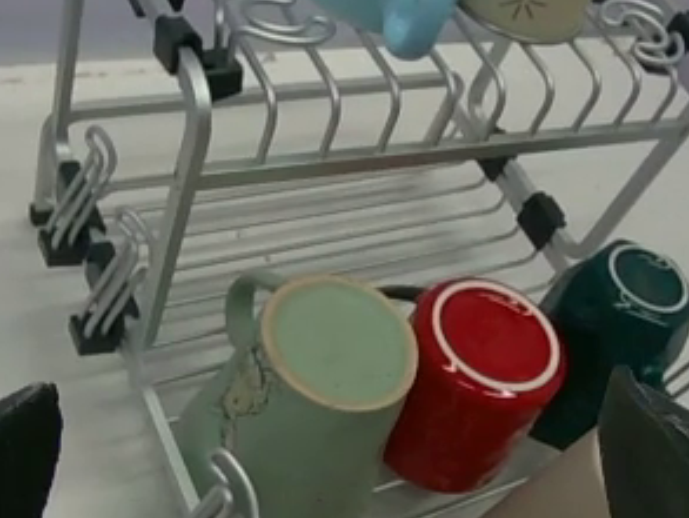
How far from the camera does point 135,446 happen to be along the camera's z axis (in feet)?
1.665

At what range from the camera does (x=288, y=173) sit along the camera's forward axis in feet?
1.268

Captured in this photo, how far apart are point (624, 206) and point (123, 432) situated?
1.061 feet

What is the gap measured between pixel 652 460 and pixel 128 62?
0.661m

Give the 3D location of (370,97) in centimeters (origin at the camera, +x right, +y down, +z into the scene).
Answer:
(2.2, -13.4, 77.0)

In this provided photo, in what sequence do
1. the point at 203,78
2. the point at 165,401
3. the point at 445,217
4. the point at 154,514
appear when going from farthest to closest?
1. the point at 445,217
2. the point at 165,401
3. the point at 154,514
4. the point at 203,78

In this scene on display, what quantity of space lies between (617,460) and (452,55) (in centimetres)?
76.0

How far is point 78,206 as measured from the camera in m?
0.477

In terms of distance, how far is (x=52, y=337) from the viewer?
0.537 meters

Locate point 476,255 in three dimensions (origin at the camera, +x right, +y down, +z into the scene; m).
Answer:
(0.099, -0.002, 0.687)

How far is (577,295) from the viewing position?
486 millimetres

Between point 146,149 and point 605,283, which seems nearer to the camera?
point 605,283

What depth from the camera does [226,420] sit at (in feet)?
1.346

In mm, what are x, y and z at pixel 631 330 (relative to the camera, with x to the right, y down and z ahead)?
(149, 37, 468)

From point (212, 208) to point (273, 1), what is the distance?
265 millimetres

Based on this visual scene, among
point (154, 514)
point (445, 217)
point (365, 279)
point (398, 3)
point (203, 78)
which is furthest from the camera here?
point (445, 217)

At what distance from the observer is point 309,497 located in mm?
413

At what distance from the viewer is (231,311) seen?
49.7 centimetres

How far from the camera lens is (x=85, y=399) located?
1.696 ft

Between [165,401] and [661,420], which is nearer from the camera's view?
[661,420]

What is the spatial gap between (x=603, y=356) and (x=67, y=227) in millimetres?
291

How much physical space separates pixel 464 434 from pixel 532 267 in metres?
0.272

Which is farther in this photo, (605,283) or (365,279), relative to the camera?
(365,279)
